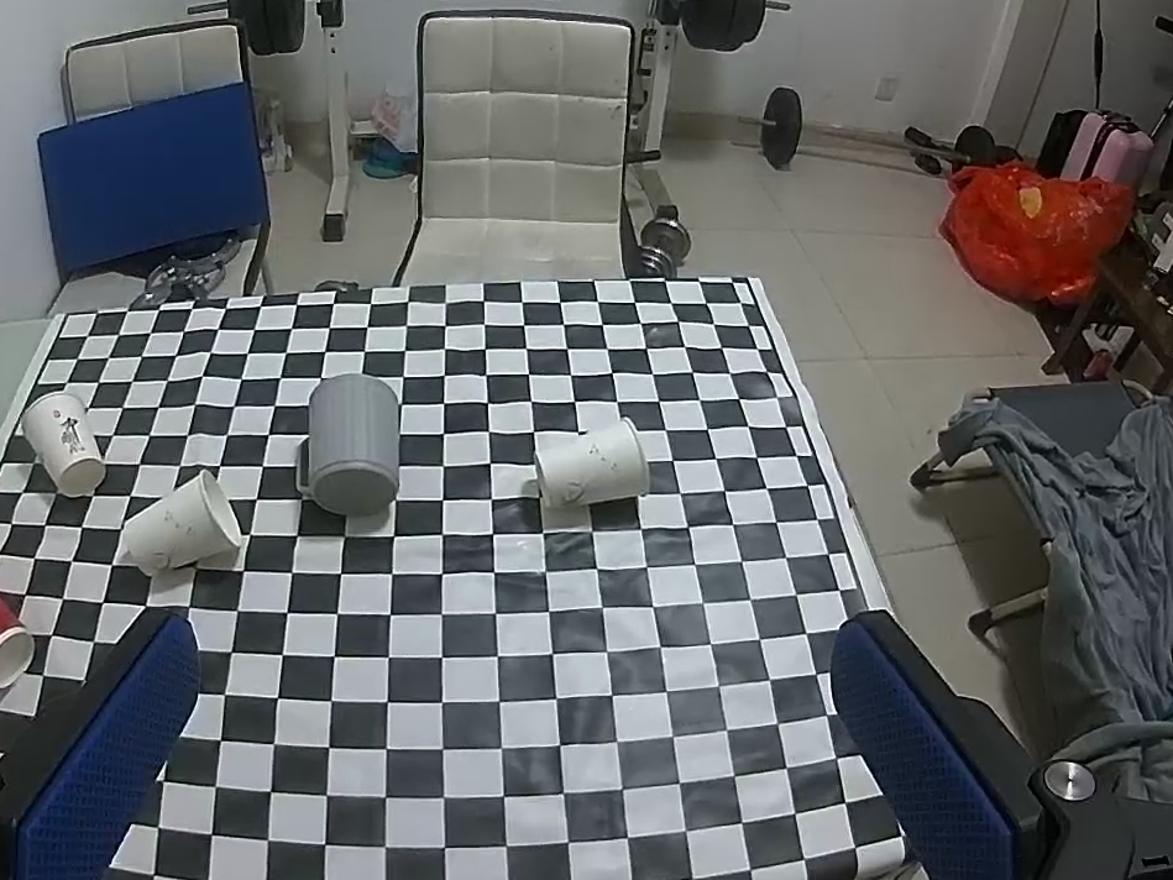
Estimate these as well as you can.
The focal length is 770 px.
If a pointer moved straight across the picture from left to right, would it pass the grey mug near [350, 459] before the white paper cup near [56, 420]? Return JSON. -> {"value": "no"}
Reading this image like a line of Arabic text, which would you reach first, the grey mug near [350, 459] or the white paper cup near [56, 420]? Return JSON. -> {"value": "the grey mug"}
